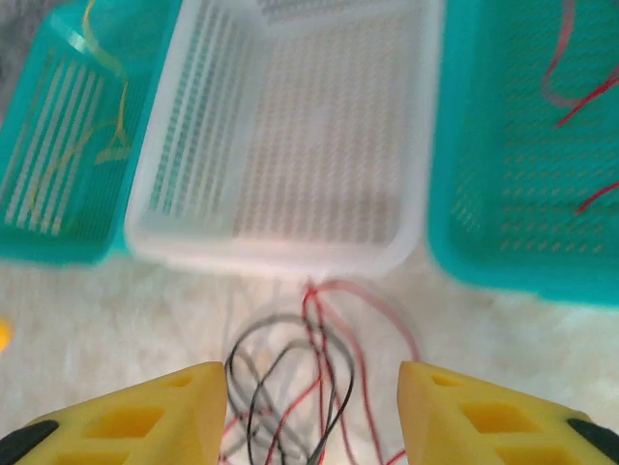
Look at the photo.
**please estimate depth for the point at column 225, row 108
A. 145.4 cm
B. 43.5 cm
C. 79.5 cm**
B

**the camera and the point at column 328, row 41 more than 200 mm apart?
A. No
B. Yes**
B

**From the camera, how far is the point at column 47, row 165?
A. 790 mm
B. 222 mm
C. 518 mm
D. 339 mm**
C

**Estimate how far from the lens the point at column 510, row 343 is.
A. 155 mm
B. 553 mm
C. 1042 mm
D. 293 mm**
D

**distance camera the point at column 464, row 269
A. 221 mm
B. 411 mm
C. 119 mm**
A

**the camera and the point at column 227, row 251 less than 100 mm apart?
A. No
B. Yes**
A

